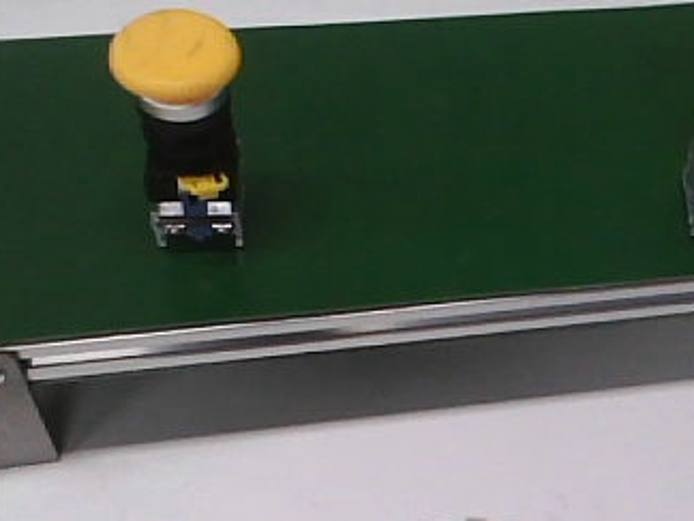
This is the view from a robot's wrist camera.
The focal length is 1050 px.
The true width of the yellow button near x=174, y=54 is 1.5 inches.
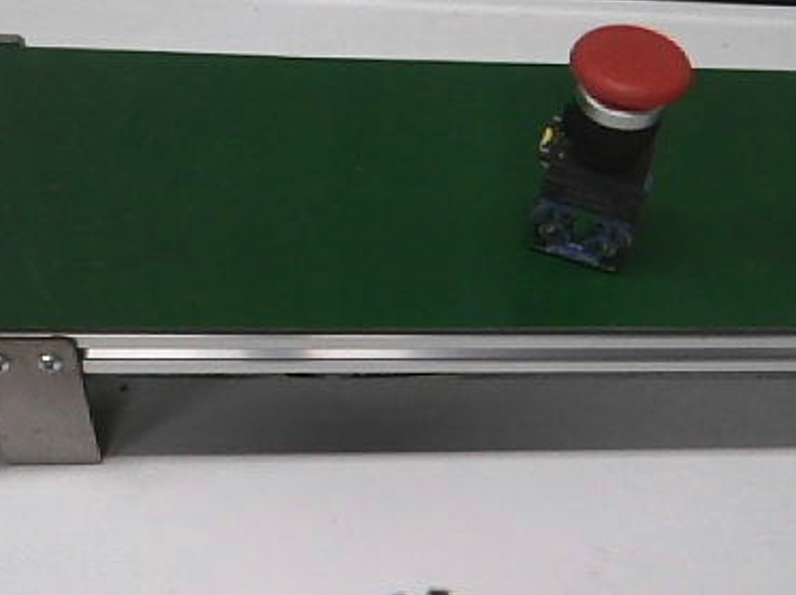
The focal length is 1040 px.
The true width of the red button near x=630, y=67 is 1.5 inches.
